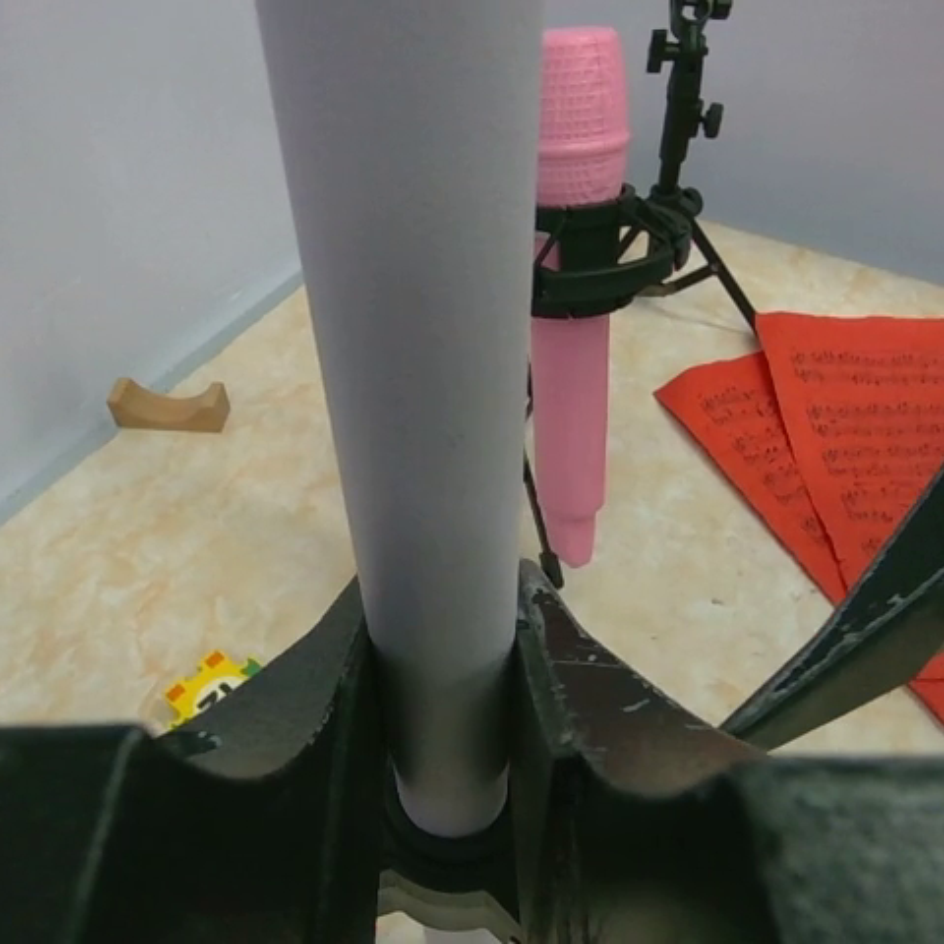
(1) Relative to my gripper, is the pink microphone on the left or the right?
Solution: That's right.
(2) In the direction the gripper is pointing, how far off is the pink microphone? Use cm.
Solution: 21.1 cm forward.
